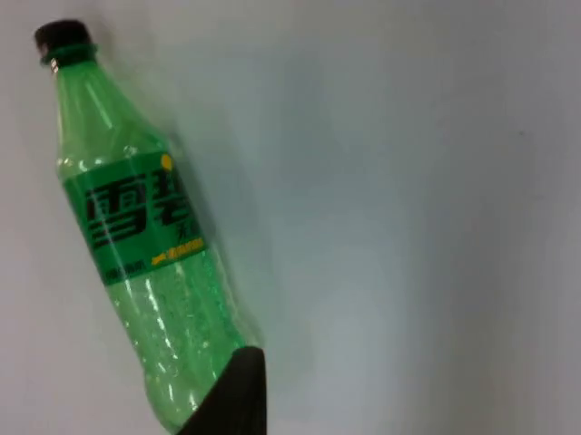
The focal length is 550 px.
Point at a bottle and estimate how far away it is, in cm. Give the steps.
Position in the image: (164, 281)
Opposite edges: (85, 238), (187, 197)
Size in the image = √((187 − 85)² + (238 − 197)²) = 110 px
Actual size ≈ 5.9 cm
Distance from the camera = focal length × actual size ÷ size in the image = 550 × 5.9 ÷ 110 = 29.5 cm
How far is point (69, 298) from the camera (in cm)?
36.6
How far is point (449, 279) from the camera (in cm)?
32.5
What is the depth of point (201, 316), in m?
0.310
